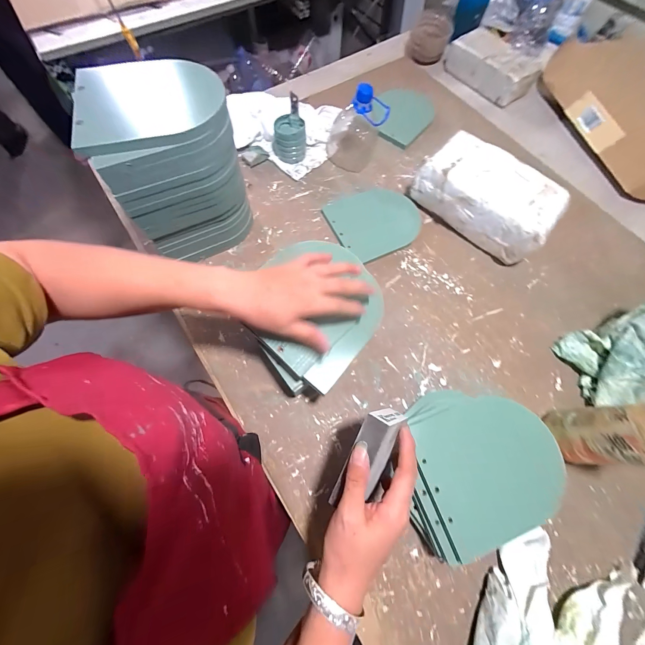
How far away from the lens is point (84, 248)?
276mm

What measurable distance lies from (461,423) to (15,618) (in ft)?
1.292

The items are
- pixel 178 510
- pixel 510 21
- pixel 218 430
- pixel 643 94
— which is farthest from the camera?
pixel 510 21

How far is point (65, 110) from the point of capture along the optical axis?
4.896 ft

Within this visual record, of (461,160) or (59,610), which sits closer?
(59,610)

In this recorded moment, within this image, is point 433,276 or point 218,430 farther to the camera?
point 433,276

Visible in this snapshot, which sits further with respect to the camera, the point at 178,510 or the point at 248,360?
the point at 248,360

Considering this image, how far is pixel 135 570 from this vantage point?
157mm

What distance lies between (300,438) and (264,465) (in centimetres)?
6.1

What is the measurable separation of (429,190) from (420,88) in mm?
469

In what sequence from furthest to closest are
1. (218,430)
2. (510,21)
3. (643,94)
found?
(510,21), (643,94), (218,430)

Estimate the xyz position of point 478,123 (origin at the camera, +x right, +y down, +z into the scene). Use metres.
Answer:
(0.380, -0.483, 0.670)

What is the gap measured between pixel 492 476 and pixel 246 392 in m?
0.343

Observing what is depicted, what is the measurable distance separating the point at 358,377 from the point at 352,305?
0.167m

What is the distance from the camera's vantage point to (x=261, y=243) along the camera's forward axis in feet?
1.744

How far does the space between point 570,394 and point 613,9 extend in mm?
1142

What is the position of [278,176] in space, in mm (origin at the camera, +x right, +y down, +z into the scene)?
(-96, -316, 596)

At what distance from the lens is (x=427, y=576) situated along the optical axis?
14.18 inches

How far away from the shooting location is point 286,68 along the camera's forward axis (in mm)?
1419

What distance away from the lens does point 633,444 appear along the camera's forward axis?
0.300m

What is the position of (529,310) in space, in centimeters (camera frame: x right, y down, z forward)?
(37.8, -2.1, 50.3)

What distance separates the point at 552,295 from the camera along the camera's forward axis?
0.518m

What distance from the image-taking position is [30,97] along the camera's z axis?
4.850 feet
